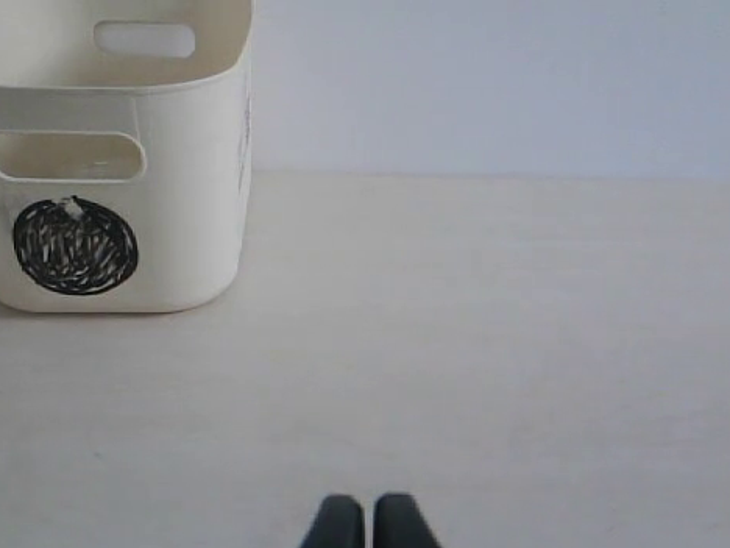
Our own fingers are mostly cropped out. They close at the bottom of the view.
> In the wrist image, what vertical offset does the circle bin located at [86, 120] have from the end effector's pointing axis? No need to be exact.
Up 40 mm
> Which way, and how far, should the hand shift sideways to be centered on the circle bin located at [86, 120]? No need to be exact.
Left 144 mm
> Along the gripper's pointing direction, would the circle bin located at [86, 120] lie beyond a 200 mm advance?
Yes
